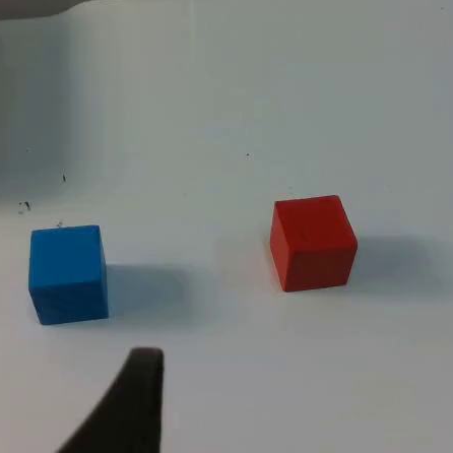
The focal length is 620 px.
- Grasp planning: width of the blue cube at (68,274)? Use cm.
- 5.2 centimeters
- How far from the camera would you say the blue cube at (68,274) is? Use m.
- 0.423 meters
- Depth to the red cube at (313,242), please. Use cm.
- 43.5 centimeters
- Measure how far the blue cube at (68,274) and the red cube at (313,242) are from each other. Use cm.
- 17.1 centimeters
